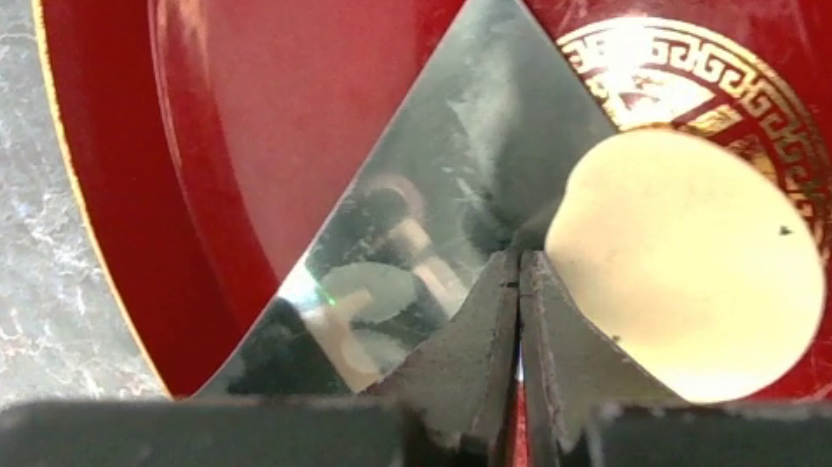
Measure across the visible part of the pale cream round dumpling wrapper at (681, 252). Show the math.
Physical size ≈ 5.3 cm
Edges: (580, 164), (800, 356)
Size in the image = √((800 - 580)² + (356 - 164)²) = 292 px
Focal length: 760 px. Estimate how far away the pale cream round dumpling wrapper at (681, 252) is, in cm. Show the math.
Distance = focal length · physical size / size in the image = 760 · 5.3 / 292 = 13.8 cm
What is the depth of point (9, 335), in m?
0.31
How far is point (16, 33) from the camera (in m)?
0.23
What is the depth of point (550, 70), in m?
0.15
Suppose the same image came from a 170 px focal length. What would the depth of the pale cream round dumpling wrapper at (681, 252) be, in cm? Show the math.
Distance = focal length · physical size / size in the image = 170 · 5.3 / 292 = 3.1 cm
